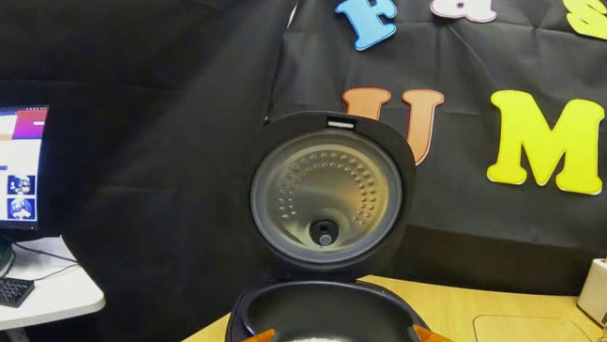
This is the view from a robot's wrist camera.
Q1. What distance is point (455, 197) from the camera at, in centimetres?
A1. 71.7 centimetres

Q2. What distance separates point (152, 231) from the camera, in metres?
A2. 0.809 metres

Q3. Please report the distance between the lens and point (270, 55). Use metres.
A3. 1.032 metres

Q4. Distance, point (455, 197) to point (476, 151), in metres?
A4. 0.155 metres

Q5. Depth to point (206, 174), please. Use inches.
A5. 35.9 inches

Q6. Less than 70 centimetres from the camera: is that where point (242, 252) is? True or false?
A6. false

